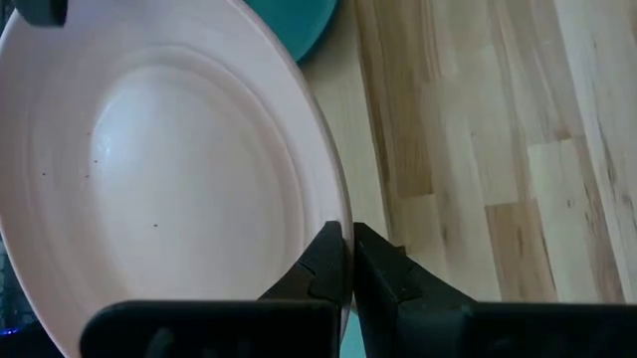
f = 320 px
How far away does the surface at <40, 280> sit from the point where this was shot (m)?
0.17 m

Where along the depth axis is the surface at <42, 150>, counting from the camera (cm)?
16 cm

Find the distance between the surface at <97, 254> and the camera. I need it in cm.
17 cm

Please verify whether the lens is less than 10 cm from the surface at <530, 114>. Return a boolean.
false

